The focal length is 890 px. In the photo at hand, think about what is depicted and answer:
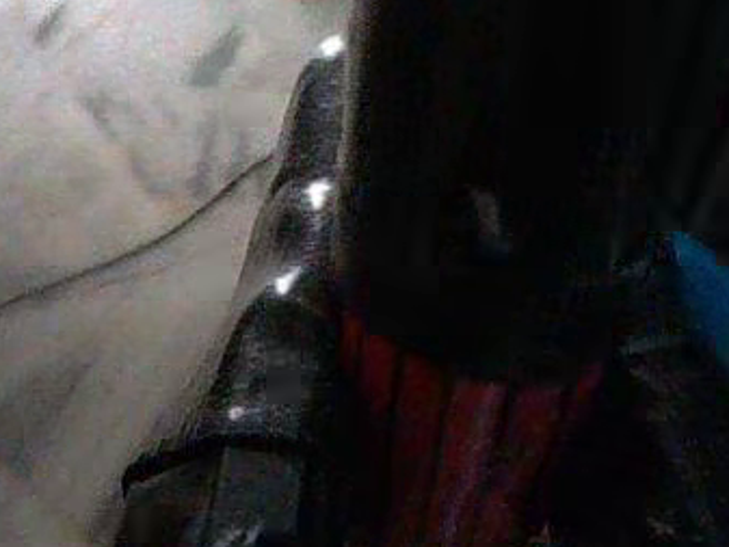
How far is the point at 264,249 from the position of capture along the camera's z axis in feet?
0.26

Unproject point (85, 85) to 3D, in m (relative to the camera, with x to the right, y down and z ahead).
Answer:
(-0.398, -0.269, 1.250)

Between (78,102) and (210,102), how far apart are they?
182mm

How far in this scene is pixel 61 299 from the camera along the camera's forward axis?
1.01 m

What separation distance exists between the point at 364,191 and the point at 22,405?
37.36 inches

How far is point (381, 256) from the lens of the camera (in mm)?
61

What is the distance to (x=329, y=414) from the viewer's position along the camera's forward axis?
0.216ft

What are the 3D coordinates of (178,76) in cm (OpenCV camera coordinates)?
(-27.1, -28.7, 127.7)

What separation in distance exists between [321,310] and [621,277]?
0.02 m

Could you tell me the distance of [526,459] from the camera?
0.231 feet

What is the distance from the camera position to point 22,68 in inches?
49.73

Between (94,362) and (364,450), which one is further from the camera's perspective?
(94,362)

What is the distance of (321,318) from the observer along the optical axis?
0.07 meters

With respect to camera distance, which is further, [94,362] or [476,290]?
[94,362]

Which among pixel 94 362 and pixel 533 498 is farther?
pixel 94 362

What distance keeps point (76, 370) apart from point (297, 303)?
941mm

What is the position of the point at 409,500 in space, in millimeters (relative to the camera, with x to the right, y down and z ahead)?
(4, 20, 77)

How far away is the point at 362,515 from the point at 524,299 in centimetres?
3.5

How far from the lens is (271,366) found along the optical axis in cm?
6.6

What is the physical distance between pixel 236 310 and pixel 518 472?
0.03 meters

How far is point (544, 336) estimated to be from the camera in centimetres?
6.1
